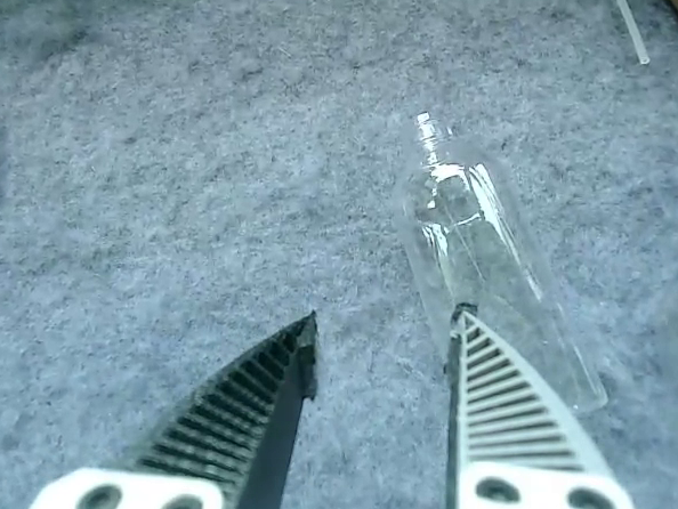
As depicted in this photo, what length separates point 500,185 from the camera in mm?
205

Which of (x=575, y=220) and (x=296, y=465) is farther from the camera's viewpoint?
(x=575, y=220)

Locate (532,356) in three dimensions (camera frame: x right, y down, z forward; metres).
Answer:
(0.067, 0.036, 0.181)

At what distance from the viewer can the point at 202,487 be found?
0.08m

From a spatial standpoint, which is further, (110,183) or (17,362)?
(110,183)

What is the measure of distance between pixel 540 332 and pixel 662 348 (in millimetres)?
41

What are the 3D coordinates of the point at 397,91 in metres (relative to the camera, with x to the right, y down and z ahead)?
(0.025, -0.070, 0.223)

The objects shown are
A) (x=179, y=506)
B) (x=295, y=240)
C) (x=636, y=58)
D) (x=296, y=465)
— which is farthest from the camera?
(x=636, y=58)

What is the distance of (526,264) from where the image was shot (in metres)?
0.19

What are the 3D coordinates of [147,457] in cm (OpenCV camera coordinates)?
(-3.1, 3.3, 8.4)

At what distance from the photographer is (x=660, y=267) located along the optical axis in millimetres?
191

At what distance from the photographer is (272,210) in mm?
203

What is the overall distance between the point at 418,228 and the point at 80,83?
0.539 feet

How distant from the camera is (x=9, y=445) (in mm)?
173

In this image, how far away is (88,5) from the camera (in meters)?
0.25

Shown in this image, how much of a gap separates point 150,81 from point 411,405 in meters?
0.18

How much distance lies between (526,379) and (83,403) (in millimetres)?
150

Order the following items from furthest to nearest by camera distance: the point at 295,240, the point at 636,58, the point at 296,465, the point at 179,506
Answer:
the point at 636,58, the point at 295,240, the point at 296,465, the point at 179,506

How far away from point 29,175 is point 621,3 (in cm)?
27.1

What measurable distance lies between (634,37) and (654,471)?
179 millimetres

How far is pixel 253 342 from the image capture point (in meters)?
0.18

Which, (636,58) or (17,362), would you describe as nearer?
(17,362)

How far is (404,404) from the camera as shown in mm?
175
